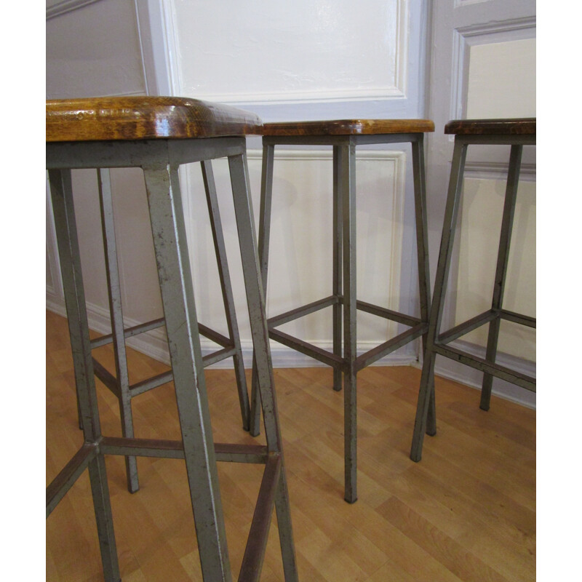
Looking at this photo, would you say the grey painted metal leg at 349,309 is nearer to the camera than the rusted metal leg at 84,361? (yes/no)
No.
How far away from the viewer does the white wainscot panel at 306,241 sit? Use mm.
About 1868 millimeters.
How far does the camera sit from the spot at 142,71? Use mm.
About 1781 millimeters.
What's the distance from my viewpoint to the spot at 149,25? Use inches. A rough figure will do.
It's roughly 67 inches from the lens.
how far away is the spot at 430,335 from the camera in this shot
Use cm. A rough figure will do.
It's about 151 centimeters away.
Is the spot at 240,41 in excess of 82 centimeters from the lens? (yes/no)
Yes.
